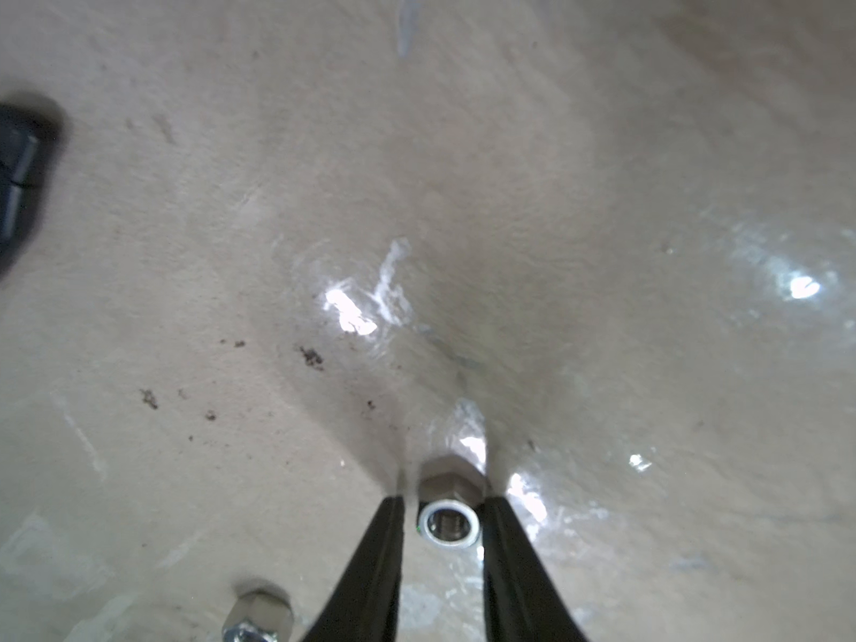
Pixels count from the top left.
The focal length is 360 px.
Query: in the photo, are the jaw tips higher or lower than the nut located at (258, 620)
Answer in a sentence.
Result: The jaw tips are higher in the photo.
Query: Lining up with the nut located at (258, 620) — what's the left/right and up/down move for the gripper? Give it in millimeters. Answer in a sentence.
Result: Correction is 58 millimeters to the left and 42 millimeters down.
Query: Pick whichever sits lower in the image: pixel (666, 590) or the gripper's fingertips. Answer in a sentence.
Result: In the image, pixel (666, 590) appears lower than the gripper's fingertips.
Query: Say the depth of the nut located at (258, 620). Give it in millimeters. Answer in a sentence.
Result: The nut located at (258, 620) sits about 111 millimeters away.
